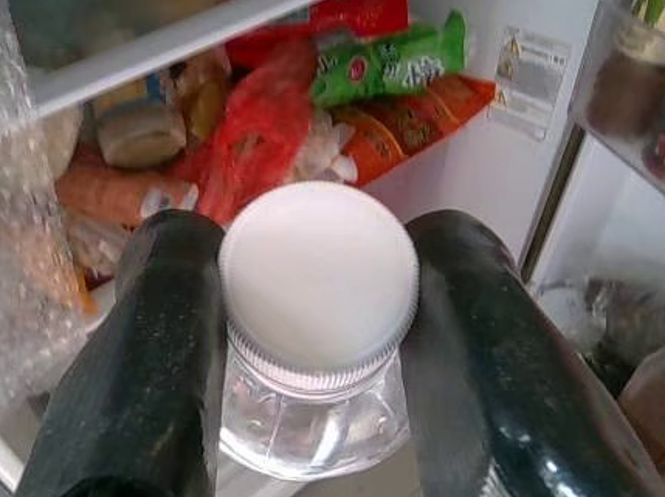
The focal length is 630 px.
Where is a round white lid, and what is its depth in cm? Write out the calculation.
Pixel: (318, 262)
Edges: (307, 183), (336, 389)
Span in pixels = sqrt((336 - 307)^2 + (389 - 183)^2) = 208 px
Physical span ≈ 3.0 cm
Depth = focal length * physical span / span in pixels = 630 * 3.0 / 208 = 9.1 cm
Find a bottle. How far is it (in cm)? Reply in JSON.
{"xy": [659, 398], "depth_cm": 51.8}
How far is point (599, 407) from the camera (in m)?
0.060
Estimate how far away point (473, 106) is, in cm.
61.9
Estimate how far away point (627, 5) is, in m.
0.448
